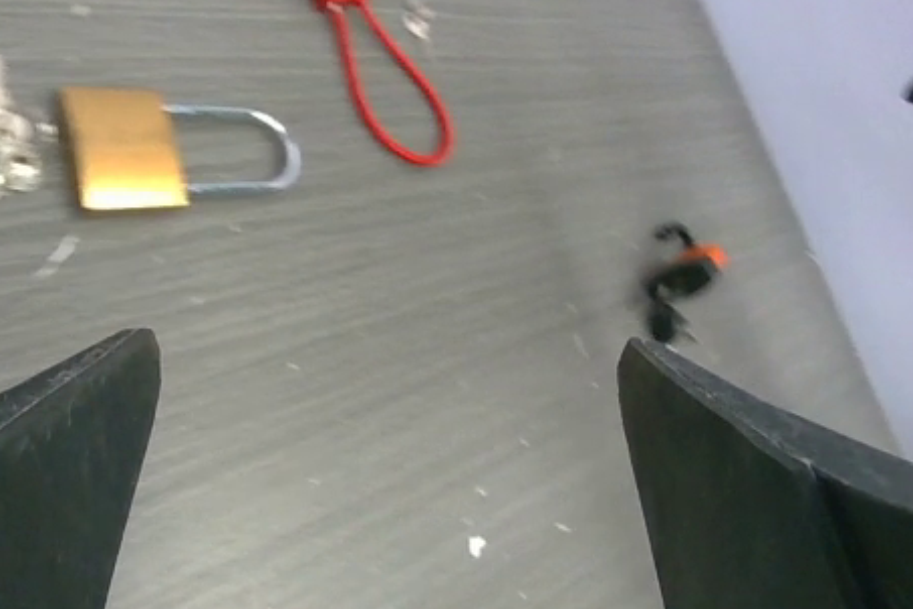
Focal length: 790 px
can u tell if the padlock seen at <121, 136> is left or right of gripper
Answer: left
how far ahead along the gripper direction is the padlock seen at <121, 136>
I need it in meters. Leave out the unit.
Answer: 0.173
